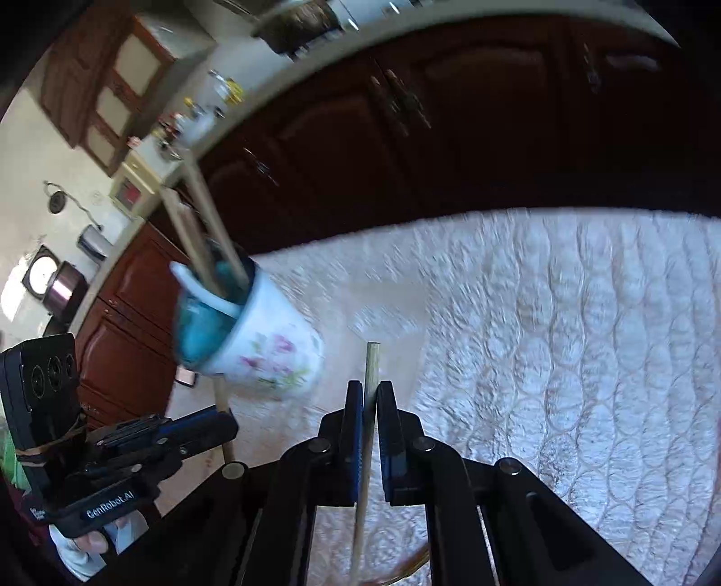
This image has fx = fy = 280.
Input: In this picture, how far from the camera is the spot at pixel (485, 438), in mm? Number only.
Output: 170
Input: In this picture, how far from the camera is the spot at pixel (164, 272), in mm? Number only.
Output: 1040
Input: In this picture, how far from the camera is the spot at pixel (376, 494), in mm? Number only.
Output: 183
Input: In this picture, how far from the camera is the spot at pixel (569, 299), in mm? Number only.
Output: 162
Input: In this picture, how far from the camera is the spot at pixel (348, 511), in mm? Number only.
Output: 183
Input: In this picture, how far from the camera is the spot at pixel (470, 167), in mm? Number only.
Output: 524
